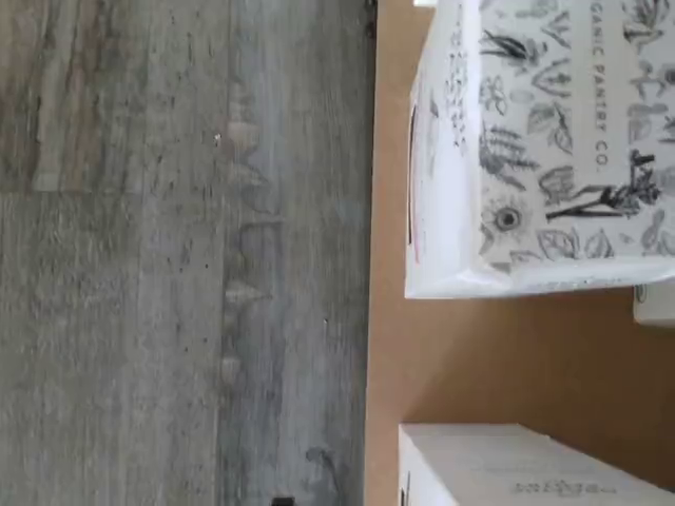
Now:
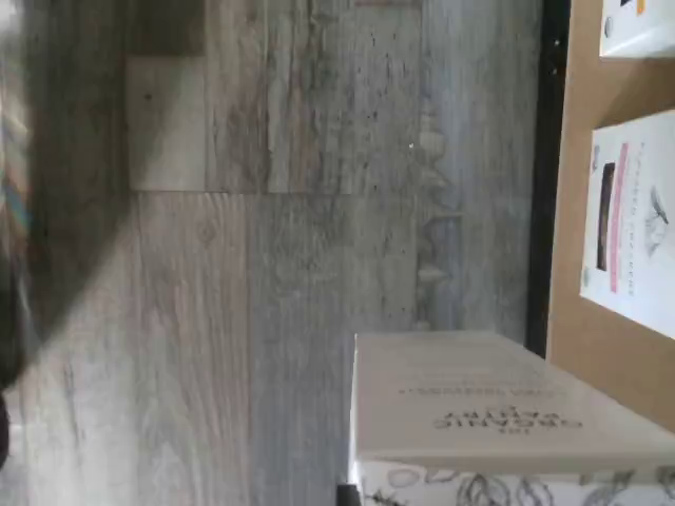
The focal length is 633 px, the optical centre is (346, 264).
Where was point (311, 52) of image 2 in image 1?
[98, 29]
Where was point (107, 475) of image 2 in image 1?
out of view
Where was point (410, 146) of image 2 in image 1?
[217, 137]
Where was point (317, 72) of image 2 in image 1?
[105, 51]
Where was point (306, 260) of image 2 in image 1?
[77, 277]
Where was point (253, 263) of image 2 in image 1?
[7, 279]
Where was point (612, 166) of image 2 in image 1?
[413, 103]
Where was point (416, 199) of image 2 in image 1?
[223, 201]
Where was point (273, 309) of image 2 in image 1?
[29, 341]
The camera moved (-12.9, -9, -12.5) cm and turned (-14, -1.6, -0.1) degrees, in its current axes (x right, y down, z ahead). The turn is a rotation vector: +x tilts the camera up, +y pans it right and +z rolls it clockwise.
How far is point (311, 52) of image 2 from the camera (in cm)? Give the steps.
Match in image 1: (98, 29)
Lens distortion: small
Without the rotation = (98, 29) rotated by (14, 1.6, 0.1) degrees = (87, -165)
Disparity in x = 87 - 311 = -224 px
Pixels from centre = 87 - 346 = -259 px
Depth = (focal length · move right - pixels from centre · move ahead) / disparity = (633 · (-12.9) - (-259) · (-12.5)) / (-224) = (-8165.7 - 3237.5) / (-224) = -11403.2 / (-224) = 50.9 cm
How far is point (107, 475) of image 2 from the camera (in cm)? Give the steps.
Match in image 1: out of view, so can't triangulate
Depth by eye ≈ 55.8 cm
